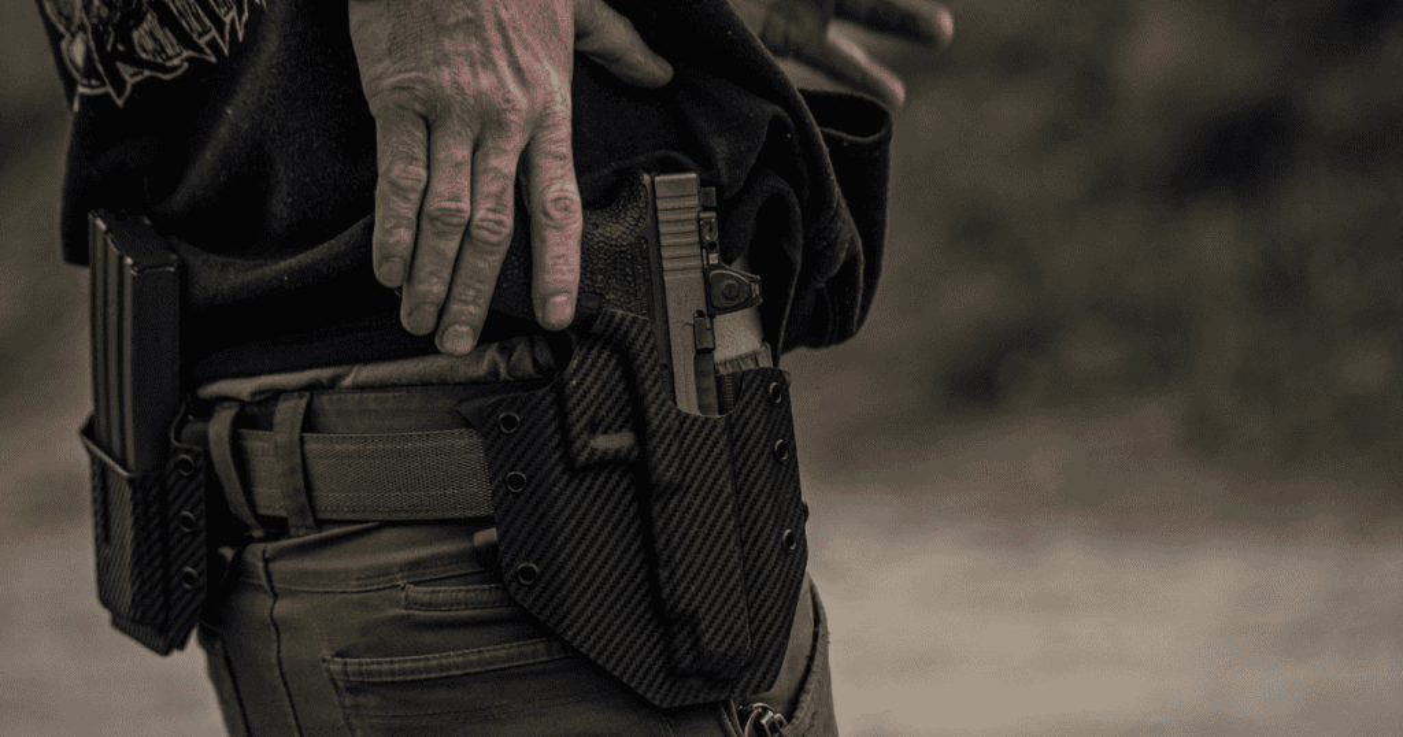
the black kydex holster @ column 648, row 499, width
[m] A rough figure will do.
0.13 metres or so.
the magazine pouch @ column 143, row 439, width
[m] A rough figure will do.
0.05 metres or so.
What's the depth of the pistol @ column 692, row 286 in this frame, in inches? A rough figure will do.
Maybe 29 inches.
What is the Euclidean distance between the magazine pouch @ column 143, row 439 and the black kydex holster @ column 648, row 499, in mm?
~243 millimetres
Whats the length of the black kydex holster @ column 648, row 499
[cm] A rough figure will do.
Around 21 centimetres, longest side.
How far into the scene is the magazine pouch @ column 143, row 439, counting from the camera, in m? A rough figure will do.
It's 0.79 metres away.
